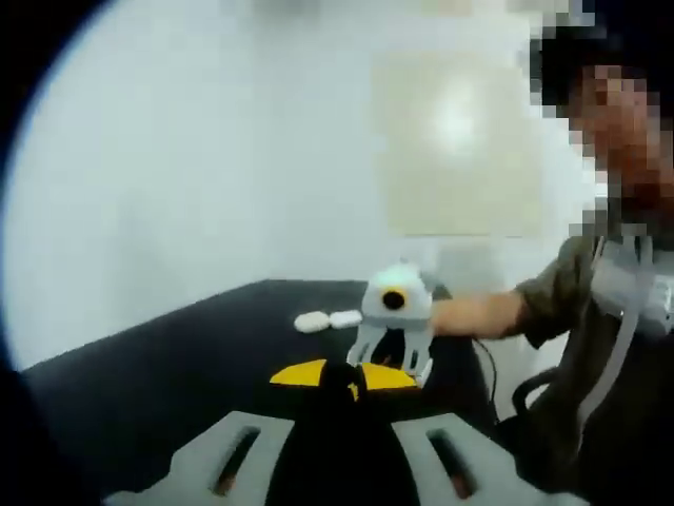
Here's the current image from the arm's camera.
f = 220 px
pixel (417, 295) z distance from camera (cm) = 22.0
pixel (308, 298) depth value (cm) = 59.3
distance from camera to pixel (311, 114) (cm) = 74.7
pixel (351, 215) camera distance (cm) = 76.8
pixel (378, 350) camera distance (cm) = 24.4
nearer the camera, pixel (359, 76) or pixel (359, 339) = pixel (359, 339)
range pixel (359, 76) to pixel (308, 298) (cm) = 84.3
